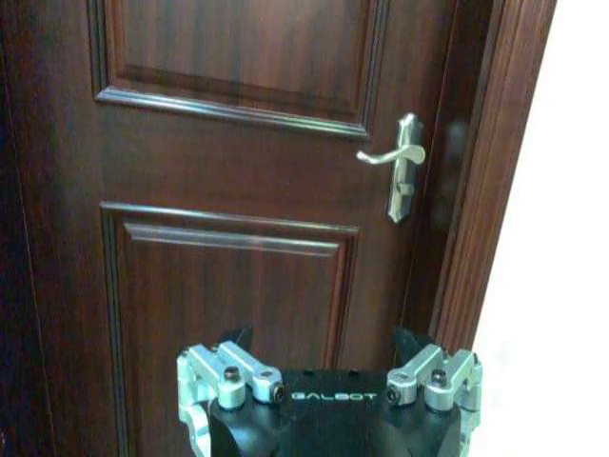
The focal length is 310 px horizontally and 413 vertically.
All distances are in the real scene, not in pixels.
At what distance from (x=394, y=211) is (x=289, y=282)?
8.56 inches

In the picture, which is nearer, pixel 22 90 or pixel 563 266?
pixel 22 90

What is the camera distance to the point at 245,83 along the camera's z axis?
0.495m

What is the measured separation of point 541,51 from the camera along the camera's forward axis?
0.423m

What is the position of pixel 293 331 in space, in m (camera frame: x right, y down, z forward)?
(-0.030, 0.149, 0.612)

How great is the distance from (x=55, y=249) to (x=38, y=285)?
0.059 meters

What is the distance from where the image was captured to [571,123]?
0.484 metres

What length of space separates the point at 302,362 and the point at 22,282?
0.488 meters

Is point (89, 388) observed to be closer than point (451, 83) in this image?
No

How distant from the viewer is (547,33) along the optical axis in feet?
1.374

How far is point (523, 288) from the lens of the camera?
543mm

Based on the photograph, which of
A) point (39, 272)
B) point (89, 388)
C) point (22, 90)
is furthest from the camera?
point (89, 388)

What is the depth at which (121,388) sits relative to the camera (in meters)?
0.591

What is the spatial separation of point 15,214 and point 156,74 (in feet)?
0.894

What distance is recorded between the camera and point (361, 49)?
50.7 cm

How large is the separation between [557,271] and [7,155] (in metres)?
0.900

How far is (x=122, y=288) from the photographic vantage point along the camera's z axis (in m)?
0.544

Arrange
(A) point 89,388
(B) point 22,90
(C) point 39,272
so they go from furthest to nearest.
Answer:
1. (A) point 89,388
2. (C) point 39,272
3. (B) point 22,90

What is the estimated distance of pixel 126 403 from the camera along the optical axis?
0.601 metres

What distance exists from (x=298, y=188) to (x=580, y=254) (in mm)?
508

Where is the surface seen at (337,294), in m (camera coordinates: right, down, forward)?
(0.056, 0.093, 0.605)

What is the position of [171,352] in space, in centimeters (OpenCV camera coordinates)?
(-26.2, 17.4, 58.7)
